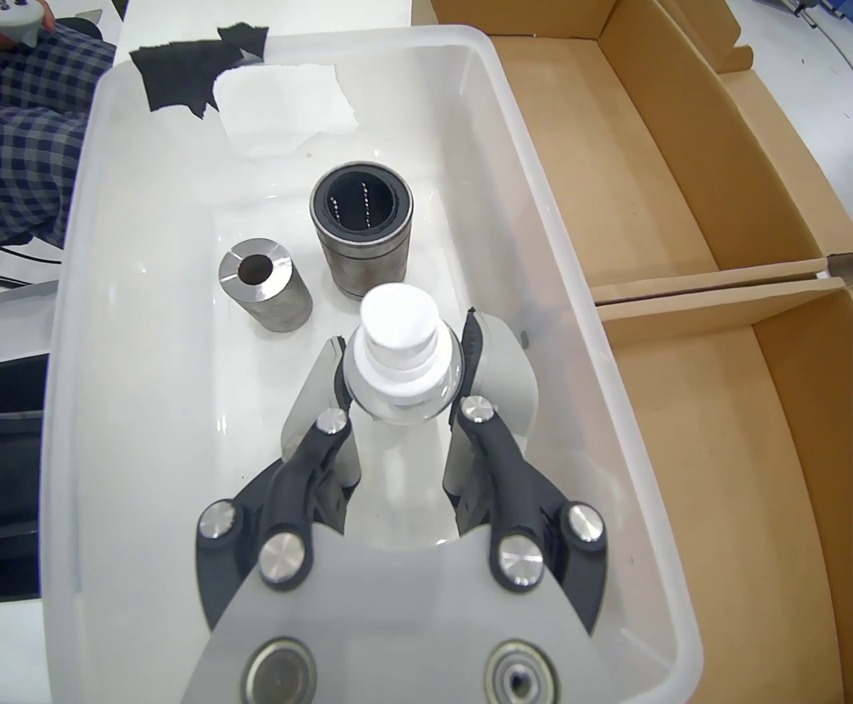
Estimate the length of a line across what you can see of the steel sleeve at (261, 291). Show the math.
Physical size ≈ 3.6 cm
Endpoints: (245, 310), (291, 259)
Size in pixels = √((291 - 245)² + (310 - 259)²) = 69 px
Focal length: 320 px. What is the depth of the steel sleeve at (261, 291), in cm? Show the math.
Depth = focal length · physical size / size in pixels = 320 · 3.6 / 69 = 16.7 cm
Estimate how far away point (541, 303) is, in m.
0.140
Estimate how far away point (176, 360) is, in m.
0.176
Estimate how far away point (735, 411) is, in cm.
20.7
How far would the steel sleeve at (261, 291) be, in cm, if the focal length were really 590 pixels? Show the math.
Depth = focal length · physical size / size in pixels = 590 · 3.6 / 69 = 30.8 cm
